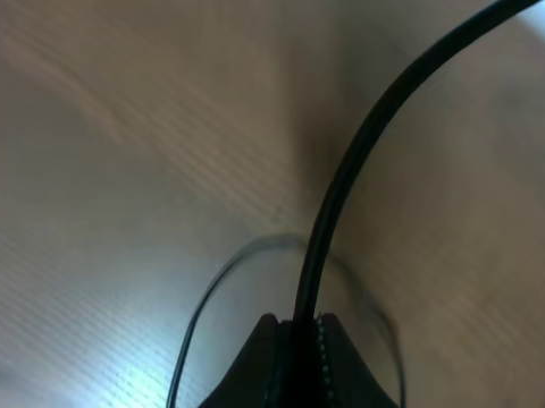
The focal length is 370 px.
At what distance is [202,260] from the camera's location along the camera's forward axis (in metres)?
0.29

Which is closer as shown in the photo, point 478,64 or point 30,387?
point 30,387

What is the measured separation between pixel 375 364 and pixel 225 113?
0.789ft

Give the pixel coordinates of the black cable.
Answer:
(354, 159)

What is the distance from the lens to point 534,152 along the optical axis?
0.32m

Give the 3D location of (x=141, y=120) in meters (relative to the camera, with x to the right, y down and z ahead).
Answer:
(-0.102, -0.065, 0.296)

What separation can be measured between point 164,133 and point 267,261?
13.0 centimetres

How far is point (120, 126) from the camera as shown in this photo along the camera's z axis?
294 millimetres

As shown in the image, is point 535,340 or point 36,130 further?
point 535,340

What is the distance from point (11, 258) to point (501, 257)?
395mm

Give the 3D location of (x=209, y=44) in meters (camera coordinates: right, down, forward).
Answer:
(-0.051, -0.130, 0.305)

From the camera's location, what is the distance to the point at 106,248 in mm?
288

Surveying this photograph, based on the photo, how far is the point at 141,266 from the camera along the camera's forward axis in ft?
0.95

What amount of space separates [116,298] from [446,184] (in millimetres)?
286

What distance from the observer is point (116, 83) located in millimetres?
295

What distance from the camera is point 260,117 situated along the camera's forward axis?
305 millimetres

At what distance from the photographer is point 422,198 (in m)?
0.31
